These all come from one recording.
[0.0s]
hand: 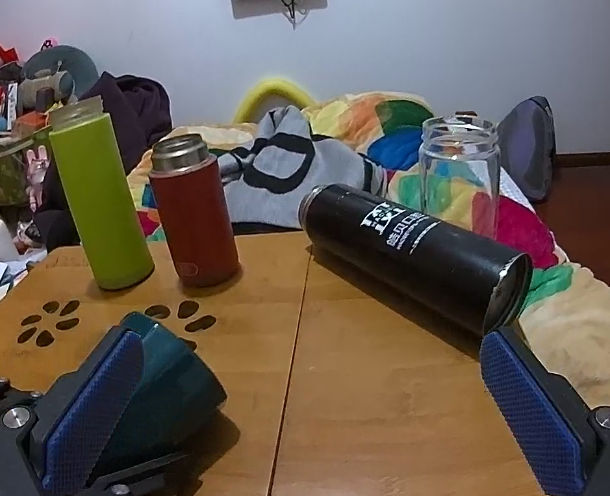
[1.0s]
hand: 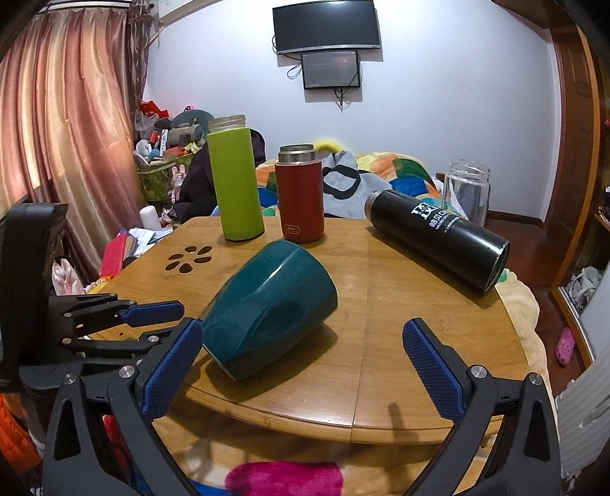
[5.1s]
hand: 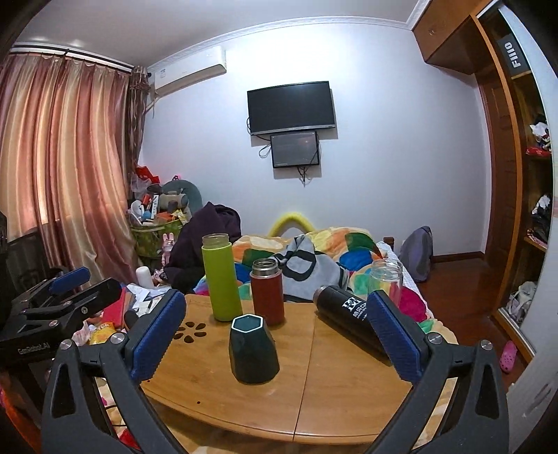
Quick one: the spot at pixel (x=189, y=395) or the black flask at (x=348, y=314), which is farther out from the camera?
black flask at (x=348, y=314)
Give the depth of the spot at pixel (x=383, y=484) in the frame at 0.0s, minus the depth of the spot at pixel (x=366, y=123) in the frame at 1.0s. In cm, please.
-136.9
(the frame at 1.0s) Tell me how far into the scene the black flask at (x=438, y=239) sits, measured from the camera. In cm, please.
23.2
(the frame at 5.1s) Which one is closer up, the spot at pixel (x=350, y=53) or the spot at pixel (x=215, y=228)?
spot at pixel (x=215, y=228)
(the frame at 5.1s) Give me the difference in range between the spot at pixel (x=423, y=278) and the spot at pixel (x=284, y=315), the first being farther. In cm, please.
102.7
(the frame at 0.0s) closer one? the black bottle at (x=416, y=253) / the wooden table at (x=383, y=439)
wooden table
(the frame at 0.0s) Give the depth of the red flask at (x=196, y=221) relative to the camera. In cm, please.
32.1
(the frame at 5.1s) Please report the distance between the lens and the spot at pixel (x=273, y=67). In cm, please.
158.3
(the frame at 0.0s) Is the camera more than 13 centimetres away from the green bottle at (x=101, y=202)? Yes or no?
Yes.
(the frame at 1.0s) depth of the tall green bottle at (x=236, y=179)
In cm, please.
30.5
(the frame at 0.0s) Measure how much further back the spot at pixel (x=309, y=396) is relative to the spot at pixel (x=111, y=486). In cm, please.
10.0
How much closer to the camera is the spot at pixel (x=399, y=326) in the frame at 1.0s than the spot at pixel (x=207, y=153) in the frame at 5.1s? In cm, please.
175.2
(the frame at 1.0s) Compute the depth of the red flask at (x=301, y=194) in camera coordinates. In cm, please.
29.2
